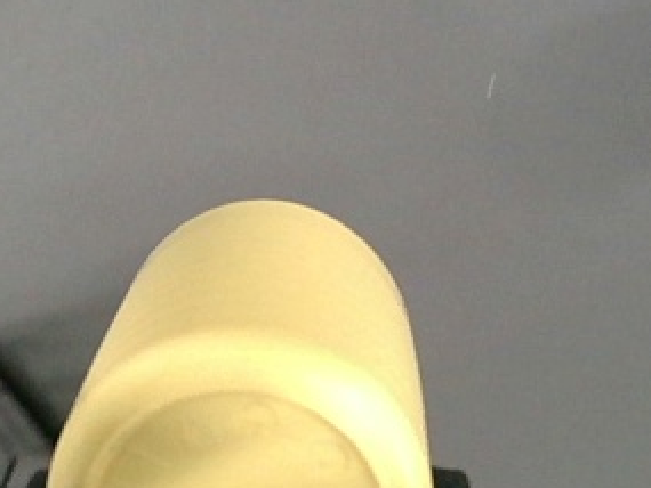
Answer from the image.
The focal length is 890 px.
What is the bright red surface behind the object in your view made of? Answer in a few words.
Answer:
The surface is grey, not red.
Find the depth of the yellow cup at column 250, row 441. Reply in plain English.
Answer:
I'd say 127 mm.
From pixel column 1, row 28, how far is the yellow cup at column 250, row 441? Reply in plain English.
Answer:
It comes to 340 mm.
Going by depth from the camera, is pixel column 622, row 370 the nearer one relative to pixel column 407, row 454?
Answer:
no
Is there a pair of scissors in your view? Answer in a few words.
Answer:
No, no scissors in view.
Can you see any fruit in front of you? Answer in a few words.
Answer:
No, there's no fruit.
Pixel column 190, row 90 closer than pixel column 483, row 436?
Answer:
yes
